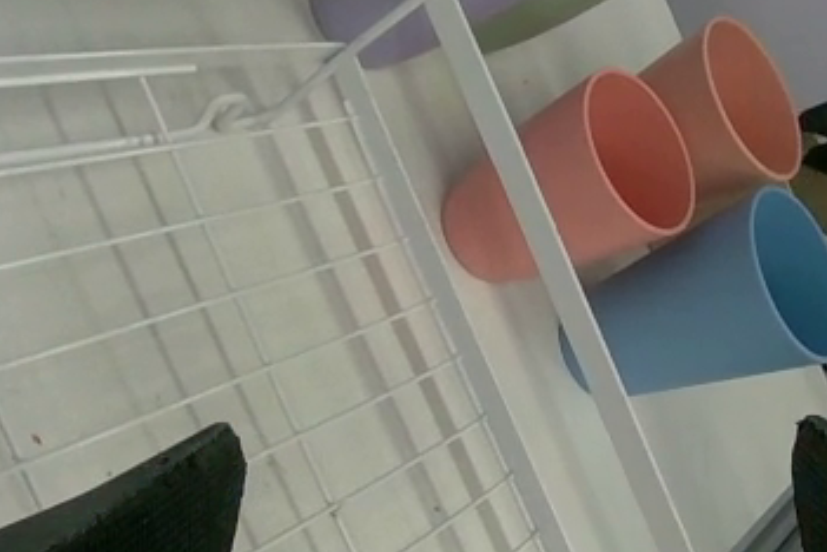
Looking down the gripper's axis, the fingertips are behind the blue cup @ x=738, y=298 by 18.8 cm.
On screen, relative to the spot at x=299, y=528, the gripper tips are higher.
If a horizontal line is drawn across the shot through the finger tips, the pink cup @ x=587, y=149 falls above it.
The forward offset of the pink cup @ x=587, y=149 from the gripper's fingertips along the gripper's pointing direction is 21.3 cm.
